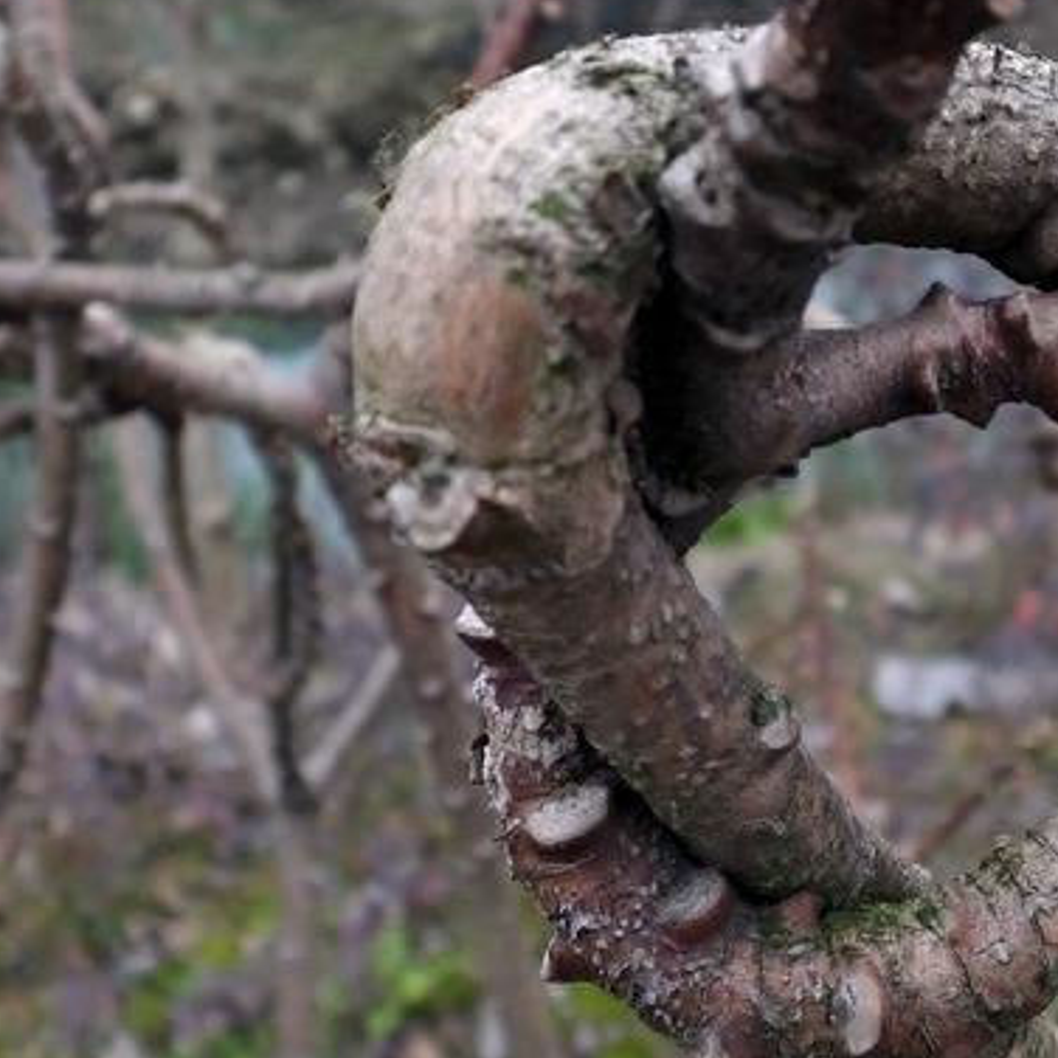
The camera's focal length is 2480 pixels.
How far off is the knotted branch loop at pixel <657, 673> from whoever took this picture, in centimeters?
I'd say 16.4 cm.
